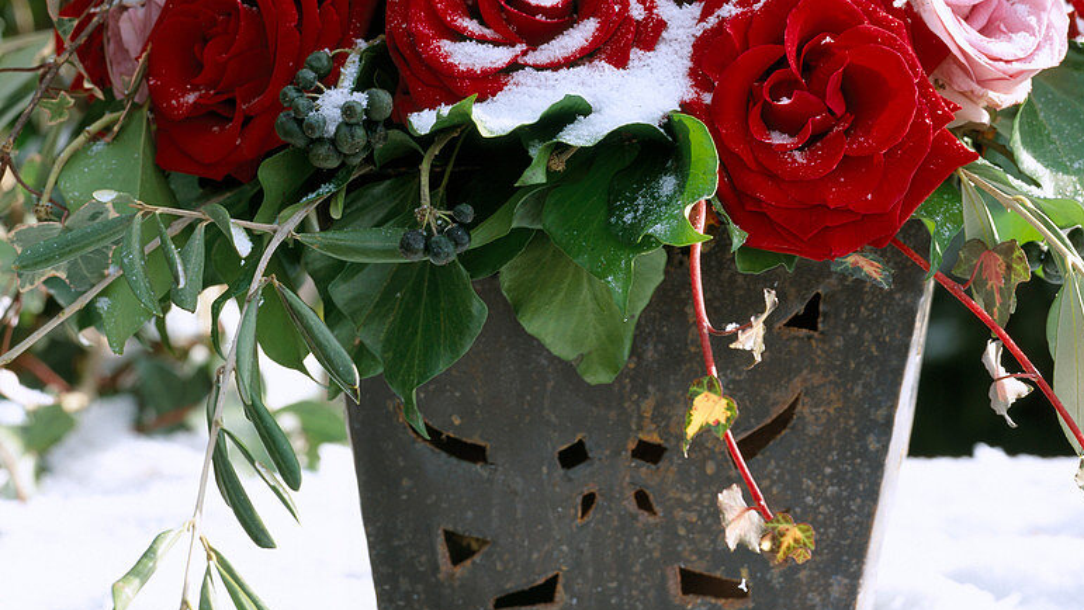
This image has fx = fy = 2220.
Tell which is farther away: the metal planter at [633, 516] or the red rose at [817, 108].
The metal planter.
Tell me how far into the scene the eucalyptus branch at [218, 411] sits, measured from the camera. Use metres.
0.588 m.
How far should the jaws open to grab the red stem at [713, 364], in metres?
0.003 m.
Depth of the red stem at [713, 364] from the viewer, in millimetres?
642 mm.
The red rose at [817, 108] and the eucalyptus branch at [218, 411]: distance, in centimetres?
18.1 cm.
